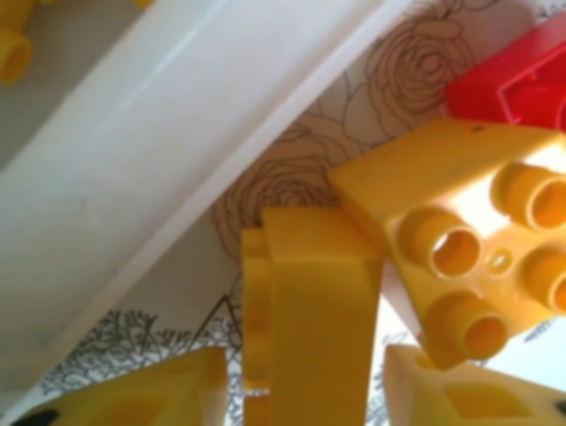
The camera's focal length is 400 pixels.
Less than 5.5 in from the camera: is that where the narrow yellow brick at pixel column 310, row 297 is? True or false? True
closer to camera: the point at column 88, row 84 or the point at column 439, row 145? point at column 88, row 84
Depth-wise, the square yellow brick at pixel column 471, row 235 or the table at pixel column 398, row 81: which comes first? square yellow brick
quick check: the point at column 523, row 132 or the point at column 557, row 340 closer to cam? point at column 523, row 132
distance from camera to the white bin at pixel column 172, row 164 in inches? 2.1
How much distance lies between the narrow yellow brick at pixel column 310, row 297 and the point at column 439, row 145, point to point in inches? 1.5
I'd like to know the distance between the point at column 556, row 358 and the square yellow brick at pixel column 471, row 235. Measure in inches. 3.7
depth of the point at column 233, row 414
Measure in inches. 4.4
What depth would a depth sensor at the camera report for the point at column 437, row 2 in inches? 3.4
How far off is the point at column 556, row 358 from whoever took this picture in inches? 4.8
